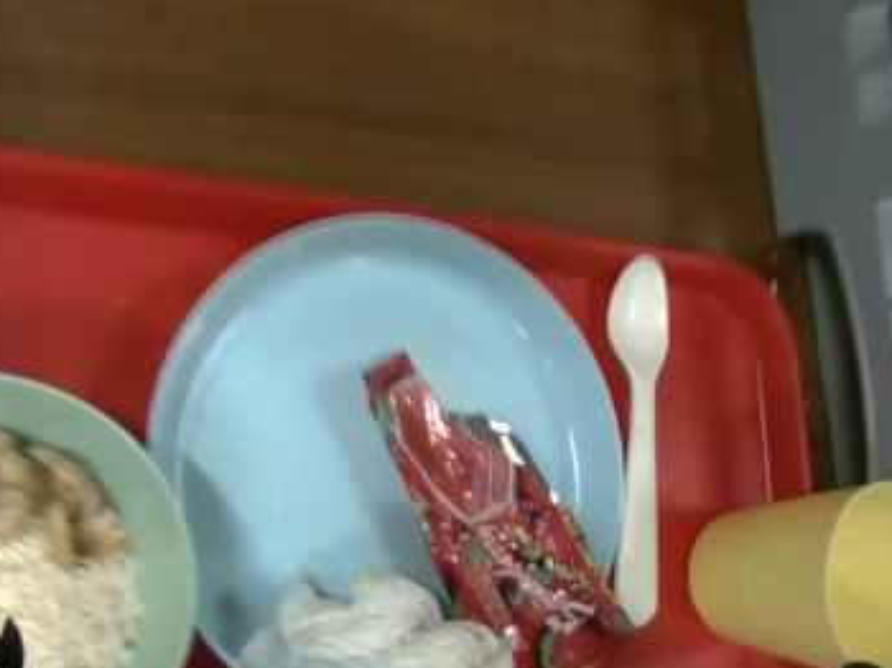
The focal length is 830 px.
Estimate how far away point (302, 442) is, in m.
0.299
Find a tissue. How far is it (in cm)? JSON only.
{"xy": [368, 646], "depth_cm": 26.1}
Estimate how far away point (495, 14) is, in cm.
37.1
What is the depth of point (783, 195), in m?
0.426
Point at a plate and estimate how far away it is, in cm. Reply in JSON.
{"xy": [256, 411], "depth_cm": 29.4}
